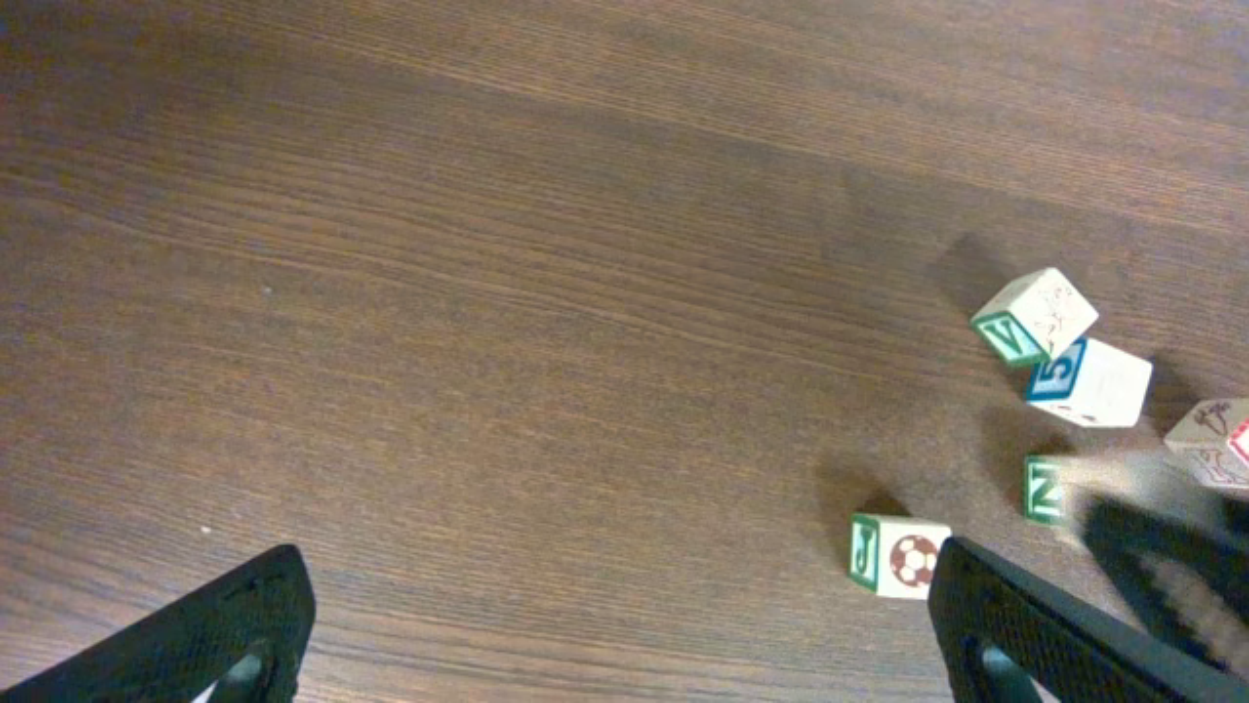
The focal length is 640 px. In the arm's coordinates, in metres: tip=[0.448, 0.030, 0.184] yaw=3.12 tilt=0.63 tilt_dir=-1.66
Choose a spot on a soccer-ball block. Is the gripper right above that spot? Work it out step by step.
Soccer-ball block: at (894, 543)
Where the gripper would land: (603, 500)
Offset right in the image ~ 0.119 m
Offset up in the image ~ -0.015 m
Image right, in the arm's axes = (cos(yaw), sin(yaw)) = (cos(3.12), sin(3.12)) = (-1.000, 0.022)
Image up, in the arm's axes = (-sin(yaw), cos(yaw)) = (-0.022, -1.000)
Move = offset right * image right + offset up * image up = 0.119 * (-1.000, 0.022) + (-0.015) * (-0.022, -1.000) = (-0.119, 0.018) m
Target = tip + move = (0.448, 0.030) + (-0.119, 0.018) = (0.329, 0.048) m
Length of the move = sqrt((-0.119)**2 + 0.018**2) = 0.120 m
Lined up (within 0.02 m)? 0.120 >= 0.02, so no
